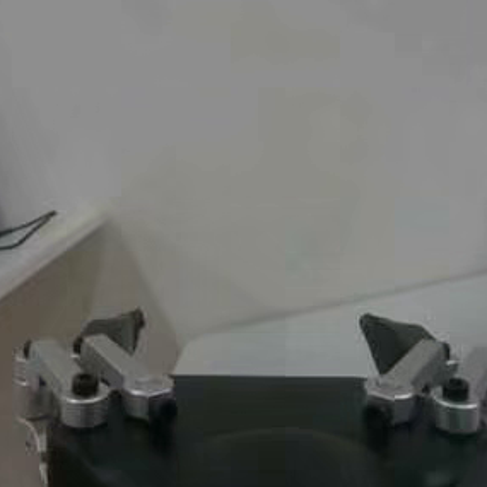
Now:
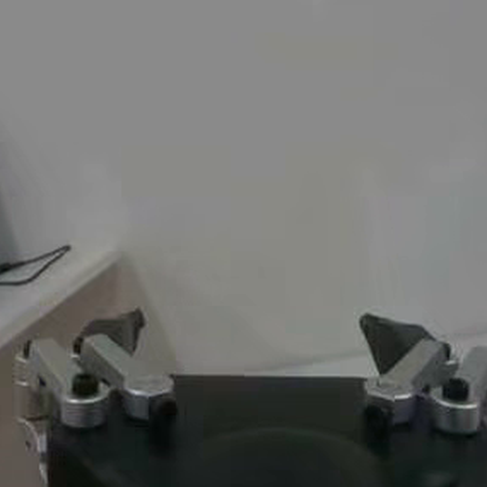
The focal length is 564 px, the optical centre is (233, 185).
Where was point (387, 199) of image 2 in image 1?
[363, 153]
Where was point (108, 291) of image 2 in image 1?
[94, 252]
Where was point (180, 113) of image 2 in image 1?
[158, 76]
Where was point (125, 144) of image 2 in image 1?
[106, 109]
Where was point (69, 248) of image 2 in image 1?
[55, 214]
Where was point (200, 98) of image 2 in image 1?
[178, 60]
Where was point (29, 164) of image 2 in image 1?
[12, 133]
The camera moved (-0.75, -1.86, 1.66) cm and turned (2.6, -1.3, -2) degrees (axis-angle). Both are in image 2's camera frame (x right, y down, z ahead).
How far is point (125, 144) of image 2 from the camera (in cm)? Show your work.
Same point in image 1: (106, 109)
Lens distortion: small
Without the rotation = (106, 109) rotated by (-2.6, 1.3, 2) degrees = (122, 131)
Shift in y = 131 − 144 = -13 px
Pixels from centre = 131 − 185 = -54 px
Depth = (focal length × move down − pixels from centre × move ahead) / shift = (564 × (-1.86) − (-54) × 1.66) / (-13) = (-1049.04 − (-89.64)) / (-13) = -959.4 / (-13) = 73.8 cm
